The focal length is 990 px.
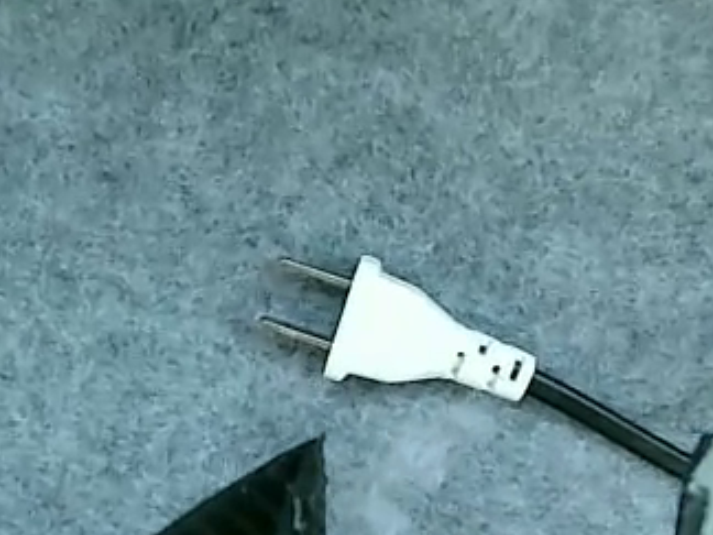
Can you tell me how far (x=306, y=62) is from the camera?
195 millimetres

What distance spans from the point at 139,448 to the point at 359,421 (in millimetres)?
47

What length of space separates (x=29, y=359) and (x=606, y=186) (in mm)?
123

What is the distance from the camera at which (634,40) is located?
0.609ft

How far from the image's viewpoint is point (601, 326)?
0.627 feet

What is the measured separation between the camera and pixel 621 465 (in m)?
0.193

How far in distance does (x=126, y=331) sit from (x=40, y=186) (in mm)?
34

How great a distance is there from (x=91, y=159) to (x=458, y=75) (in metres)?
0.075

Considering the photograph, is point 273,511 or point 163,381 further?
point 163,381

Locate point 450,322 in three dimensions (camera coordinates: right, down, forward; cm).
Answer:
(1.8, 1.0, 18.9)

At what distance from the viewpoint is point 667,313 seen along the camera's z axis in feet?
0.621

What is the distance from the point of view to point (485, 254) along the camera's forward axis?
19.3cm

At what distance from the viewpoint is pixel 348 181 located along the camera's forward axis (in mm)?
196

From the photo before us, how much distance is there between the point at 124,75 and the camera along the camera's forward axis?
0.201 meters

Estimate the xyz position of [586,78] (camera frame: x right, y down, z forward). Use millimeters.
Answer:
(43, -35, 188)

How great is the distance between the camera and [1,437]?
8.35 inches

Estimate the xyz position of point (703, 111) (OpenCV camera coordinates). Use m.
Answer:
(0.064, -0.029, 0.185)

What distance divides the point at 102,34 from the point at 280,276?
59 millimetres

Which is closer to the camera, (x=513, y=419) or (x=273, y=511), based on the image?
(x=273, y=511)

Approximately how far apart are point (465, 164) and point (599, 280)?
3.4 centimetres

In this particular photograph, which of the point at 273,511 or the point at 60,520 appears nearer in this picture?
the point at 273,511
